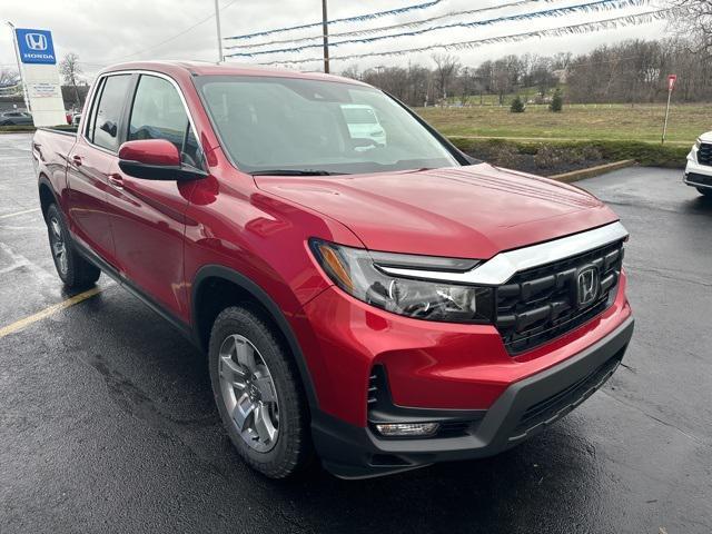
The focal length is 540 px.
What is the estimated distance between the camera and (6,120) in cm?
3828

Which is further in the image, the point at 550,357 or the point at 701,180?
the point at 701,180

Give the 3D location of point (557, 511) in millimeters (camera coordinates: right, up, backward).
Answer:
(892, -1078, -2381)

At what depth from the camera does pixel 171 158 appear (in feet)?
8.66

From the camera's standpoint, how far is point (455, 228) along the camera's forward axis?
204 centimetres

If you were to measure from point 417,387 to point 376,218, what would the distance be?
65 cm

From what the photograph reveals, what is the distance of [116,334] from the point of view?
416 centimetres

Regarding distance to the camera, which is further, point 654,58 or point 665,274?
point 654,58

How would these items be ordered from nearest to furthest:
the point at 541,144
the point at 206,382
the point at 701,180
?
the point at 206,382 < the point at 701,180 < the point at 541,144

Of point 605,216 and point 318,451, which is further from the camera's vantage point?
point 605,216

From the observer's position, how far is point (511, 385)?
195 centimetres

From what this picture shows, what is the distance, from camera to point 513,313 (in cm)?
203

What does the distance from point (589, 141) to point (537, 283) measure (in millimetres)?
14356

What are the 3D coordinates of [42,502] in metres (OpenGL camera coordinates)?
(-1.40, -1.05, -2.41)

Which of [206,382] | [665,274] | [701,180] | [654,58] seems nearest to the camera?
[206,382]

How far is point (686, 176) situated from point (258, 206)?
30.1 feet

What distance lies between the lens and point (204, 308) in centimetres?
278

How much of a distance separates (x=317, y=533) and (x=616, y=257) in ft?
6.08

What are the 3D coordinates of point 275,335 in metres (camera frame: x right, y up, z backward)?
(-0.34, -0.29, -2.27)

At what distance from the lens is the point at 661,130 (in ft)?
86.7

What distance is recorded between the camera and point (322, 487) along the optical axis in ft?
8.18

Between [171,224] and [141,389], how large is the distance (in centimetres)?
115

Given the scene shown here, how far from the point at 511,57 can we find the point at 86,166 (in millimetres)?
68872
